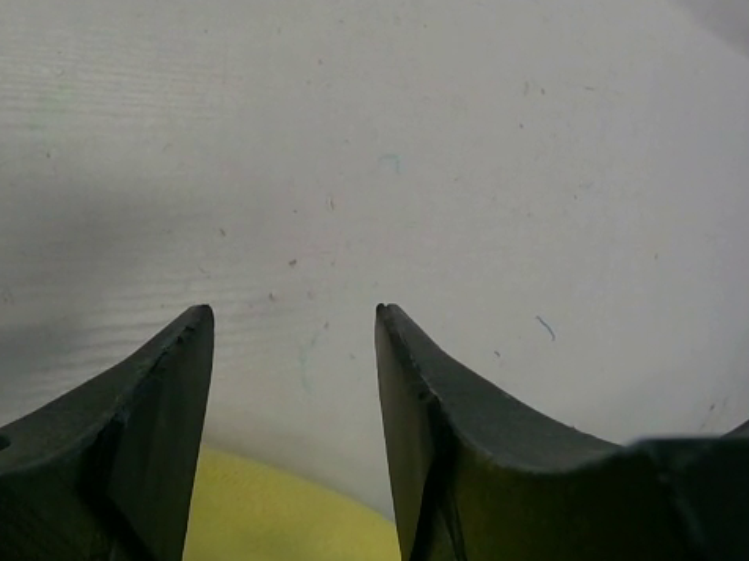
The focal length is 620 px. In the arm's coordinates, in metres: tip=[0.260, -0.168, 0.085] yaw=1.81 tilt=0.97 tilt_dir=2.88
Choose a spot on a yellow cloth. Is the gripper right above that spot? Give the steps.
Yellow cloth: at (265, 527)
Going straight down, the gripper lands at: (173, 275)
Offset right in the picture ≈ 0.019 m
Offset up in the picture ≈ -0.080 m
Picture right, in the arm's axes = (cos(yaw), sin(yaw)) = (cos(1.81), sin(1.81)) = (-0.237, 0.972)
Picture up, in the arm's axes = (-sin(yaw), cos(yaw)) = (-0.972, -0.237)
Move = offset right × picture right + offset up × picture up = 0.019 × (-0.237, 0.972) + (-0.080) × (-0.972, -0.237) = (0.073, 0.037) m
New position = tip + move = (0.260, -0.168) + (0.073, 0.037) = (0.333, -0.131) m
Length of the move = √(0.073² + 0.037²) = 0.082 m
Lined up (within 0.02 m)? 0.082 ≥ 0.02, so no
